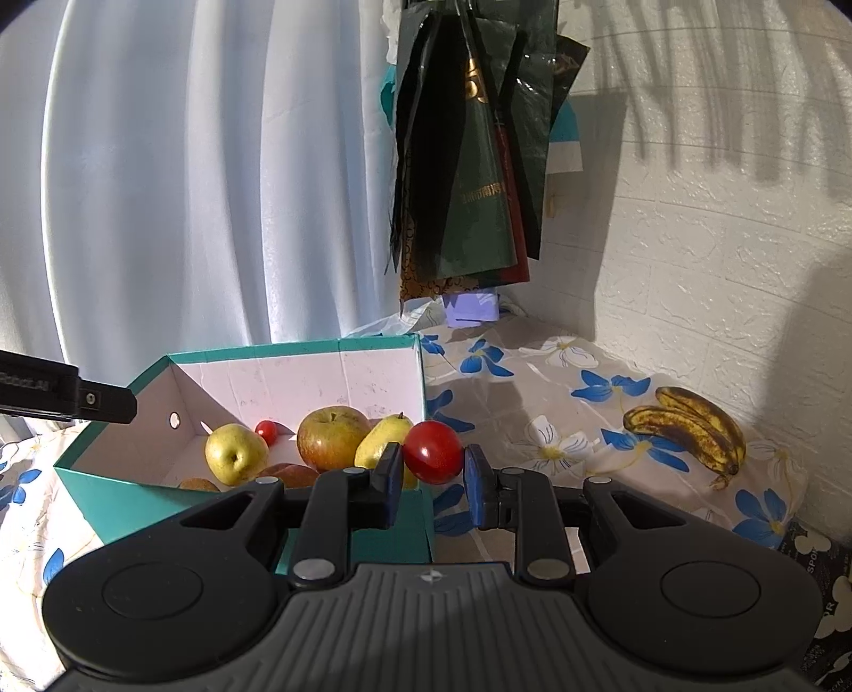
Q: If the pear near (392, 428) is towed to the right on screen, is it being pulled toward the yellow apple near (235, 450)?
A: No.
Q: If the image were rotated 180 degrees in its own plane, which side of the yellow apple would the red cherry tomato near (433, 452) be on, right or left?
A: Left.
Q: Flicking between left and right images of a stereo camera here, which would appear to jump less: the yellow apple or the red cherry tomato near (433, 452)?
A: The yellow apple.
